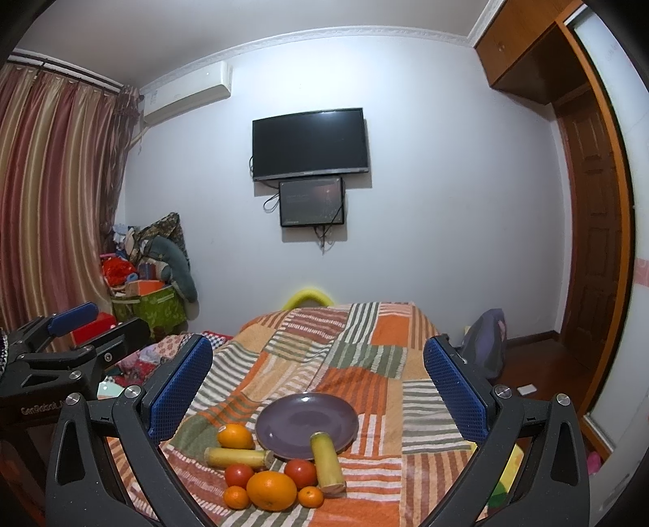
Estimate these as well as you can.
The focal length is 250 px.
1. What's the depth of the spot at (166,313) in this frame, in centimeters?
150.9 centimeters
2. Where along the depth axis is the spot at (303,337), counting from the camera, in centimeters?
76.0 centimeters
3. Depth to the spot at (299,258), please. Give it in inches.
63.4 inches
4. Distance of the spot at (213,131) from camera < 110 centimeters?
No
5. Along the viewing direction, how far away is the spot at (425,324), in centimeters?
80.4 centimeters
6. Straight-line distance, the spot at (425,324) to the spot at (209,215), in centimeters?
153.4 centimeters
